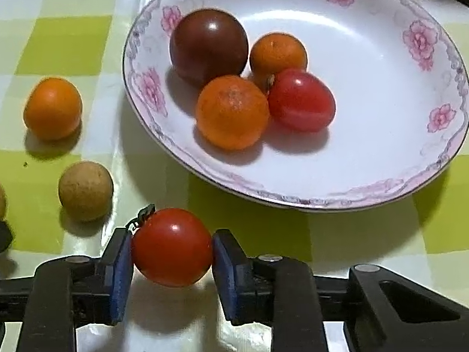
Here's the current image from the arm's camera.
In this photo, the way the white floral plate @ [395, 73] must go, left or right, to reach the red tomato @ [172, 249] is left.
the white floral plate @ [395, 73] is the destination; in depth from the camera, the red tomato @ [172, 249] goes farther
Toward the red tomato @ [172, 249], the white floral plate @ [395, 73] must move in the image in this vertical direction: down.
